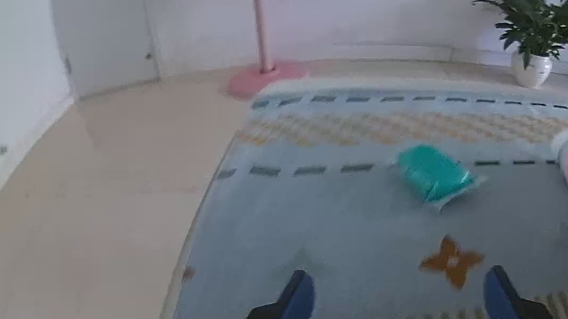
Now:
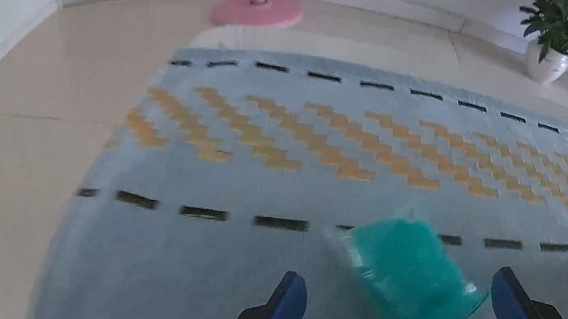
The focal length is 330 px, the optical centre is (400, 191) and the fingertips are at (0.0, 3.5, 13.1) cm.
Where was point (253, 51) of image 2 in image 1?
[306, 93]
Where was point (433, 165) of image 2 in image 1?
[436, 131]
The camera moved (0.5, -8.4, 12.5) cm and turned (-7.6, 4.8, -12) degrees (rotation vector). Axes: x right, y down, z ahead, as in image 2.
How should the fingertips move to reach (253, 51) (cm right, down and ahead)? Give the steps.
Same point in image 1: (306, 93)
Lens distortion: too large to triangulate
Depth ≈ 22.9 cm
Right of the camera ≈ -11.9 cm
Down from the camera ≈ -11.2 cm
From the fingertips = (right, down, depth) − fingertips = (-11.9, -11.2, 22.9) − (0.0, 3.5, 13.1) = (-11.9, -14.7, 9.8) cm
Between the fingers? no
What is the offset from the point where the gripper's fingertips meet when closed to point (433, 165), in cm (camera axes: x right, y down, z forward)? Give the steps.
Same point in image 1: (436, 131)
Lens distortion: small
Corrected for the turn = (436, 131) rotated by (7.6, -4.8, 12) degrees = (426, 92)
Disparity in y = 92 − 165 = -73 px
Pixels from centre = 92 − 191 = -99 px
Depth = (focal length × move down − pixels from centre × move ahead) ÷ disparity = (330 × (-8.4) − (-99) × 12.5) ÷ (-73) = (-2772 − (-1237.5)) ÷ (-73) = -1534.5 ÷ (-73) = 21.0 cm
Right of the camera = (x − centre x) × depth ÷ focal length = (433 − 400) × 21.0 ÷ 330 = 2.1 cm
Down from the camera = (y − centre y) × depth ÷ focal length = (165 − 191) × 21.0 ÷ 330 = -1.7 cm
From the fingertips = (right, down, depth) − fingertips = (2.1, -1.7, 21.0) − (0.0, 3.5, 13.1) = (2.1, -5.2, 7.9) cm
Between the fingers? no
